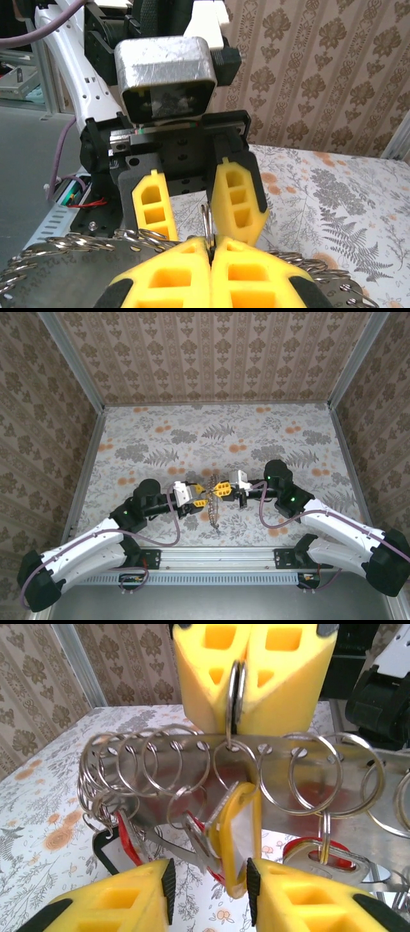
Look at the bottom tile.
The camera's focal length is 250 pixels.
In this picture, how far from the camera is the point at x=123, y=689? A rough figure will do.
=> approximately 32 inches
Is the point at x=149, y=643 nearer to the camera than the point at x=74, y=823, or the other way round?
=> the point at x=74, y=823
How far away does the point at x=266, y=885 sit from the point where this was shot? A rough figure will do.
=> approximately 3 inches
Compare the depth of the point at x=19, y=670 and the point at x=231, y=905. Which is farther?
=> the point at x=19, y=670
